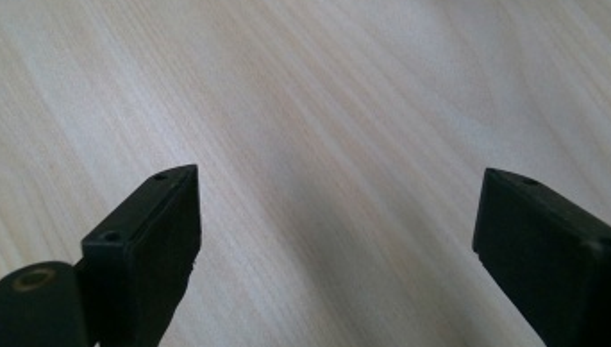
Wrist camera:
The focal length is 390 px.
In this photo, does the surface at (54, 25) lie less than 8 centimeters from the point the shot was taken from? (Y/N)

N.

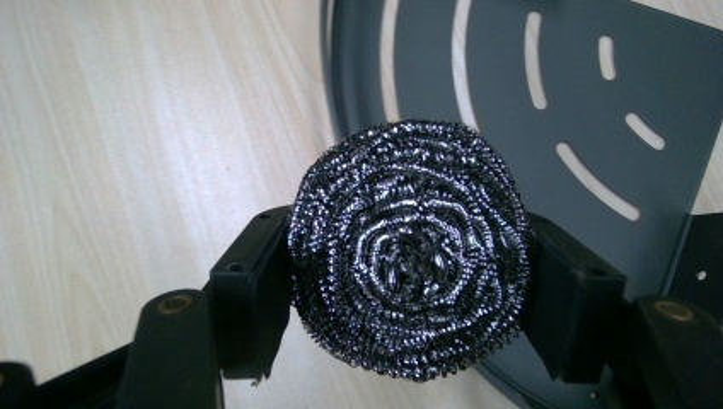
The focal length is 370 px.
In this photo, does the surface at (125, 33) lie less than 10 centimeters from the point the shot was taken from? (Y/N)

N.

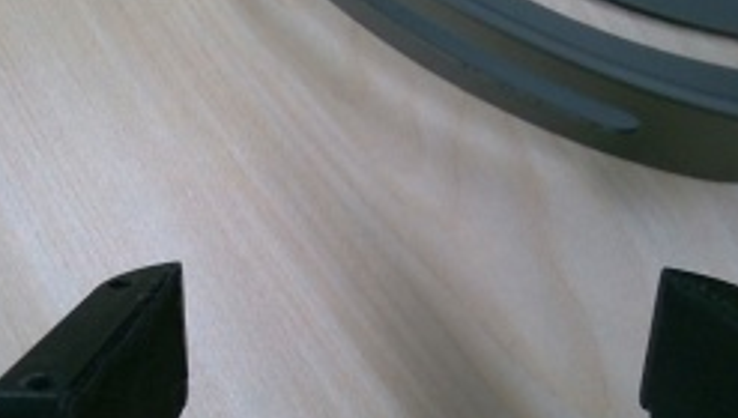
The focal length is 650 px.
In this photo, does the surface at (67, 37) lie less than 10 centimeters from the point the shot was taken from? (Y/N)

N.

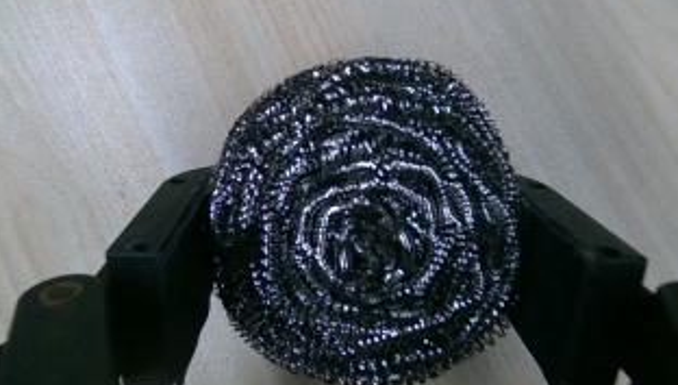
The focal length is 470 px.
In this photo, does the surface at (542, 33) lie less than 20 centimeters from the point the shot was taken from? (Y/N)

Y.

